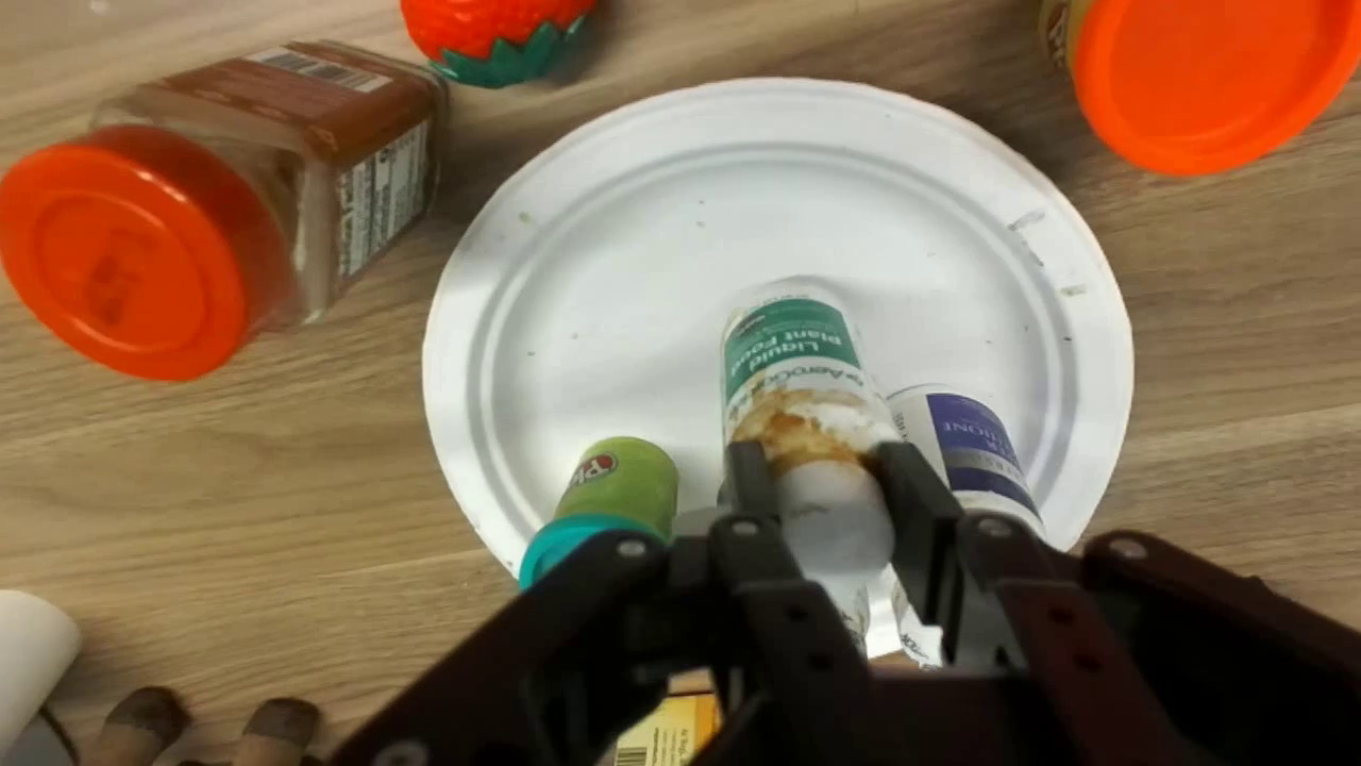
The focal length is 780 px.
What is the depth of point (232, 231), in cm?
13.3
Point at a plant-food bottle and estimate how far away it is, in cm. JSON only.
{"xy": [799, 387], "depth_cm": 17.6}
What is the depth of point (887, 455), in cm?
16.3
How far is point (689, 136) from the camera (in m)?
0.20
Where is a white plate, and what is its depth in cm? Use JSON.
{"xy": [639, 254], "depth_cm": 23.7}
